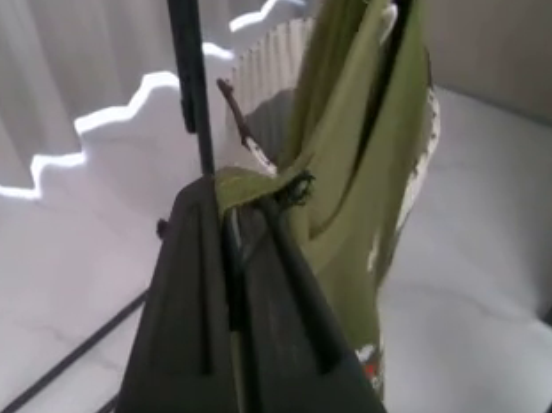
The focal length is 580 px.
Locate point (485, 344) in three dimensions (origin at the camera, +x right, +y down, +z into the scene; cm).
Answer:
(41.0, 27.8, 123.5)

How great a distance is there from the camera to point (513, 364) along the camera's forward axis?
3.962ft

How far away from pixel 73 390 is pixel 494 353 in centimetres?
84.8

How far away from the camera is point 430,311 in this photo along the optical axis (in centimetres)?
128.2

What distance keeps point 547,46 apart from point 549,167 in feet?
0.976

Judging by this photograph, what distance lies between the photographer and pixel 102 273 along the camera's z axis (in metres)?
1.330

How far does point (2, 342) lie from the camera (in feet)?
3.940

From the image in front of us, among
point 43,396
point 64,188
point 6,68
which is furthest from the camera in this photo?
point 64,188

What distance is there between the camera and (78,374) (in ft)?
3.797

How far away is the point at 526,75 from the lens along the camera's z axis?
162.1 cm

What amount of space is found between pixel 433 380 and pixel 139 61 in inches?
45.03

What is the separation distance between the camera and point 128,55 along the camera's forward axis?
160.8cm

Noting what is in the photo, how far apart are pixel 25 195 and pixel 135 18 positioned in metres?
0.581

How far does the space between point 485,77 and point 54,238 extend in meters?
1.238

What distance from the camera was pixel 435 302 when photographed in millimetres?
1299

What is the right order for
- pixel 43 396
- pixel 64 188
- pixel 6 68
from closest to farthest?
pixel 43 396, pixel 6 68, pixel 64 188

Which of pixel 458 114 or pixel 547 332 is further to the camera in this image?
pixel 458 114

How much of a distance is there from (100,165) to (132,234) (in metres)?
0.282

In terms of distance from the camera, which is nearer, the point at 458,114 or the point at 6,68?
the point at 6,68

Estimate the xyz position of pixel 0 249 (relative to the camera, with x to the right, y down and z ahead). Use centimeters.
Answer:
(-69.9, 11.0, 137.1)

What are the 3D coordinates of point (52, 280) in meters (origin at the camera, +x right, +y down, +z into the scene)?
(-0.535, 0.181, 1.311)

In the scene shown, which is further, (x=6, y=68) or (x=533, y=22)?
(x=533, y=22)

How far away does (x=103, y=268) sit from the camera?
52.65 inches
